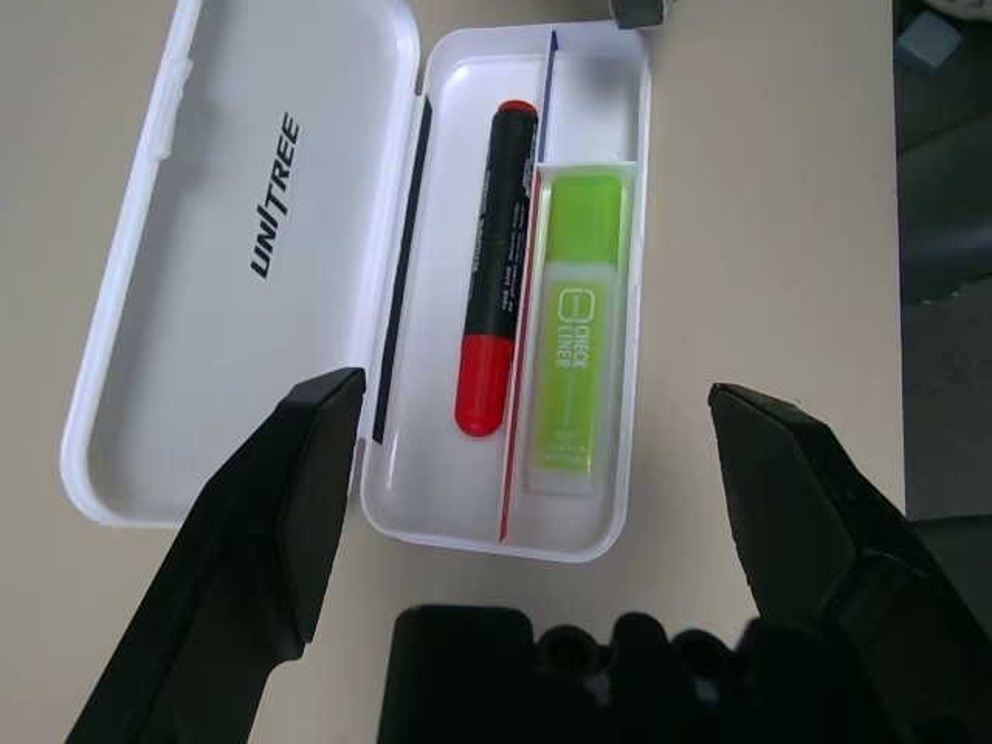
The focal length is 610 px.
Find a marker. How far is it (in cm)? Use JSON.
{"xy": [501, 236], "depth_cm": 21.5}
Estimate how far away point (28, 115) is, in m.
0.299
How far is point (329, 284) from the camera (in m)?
0.206
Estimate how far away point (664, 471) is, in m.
0.199
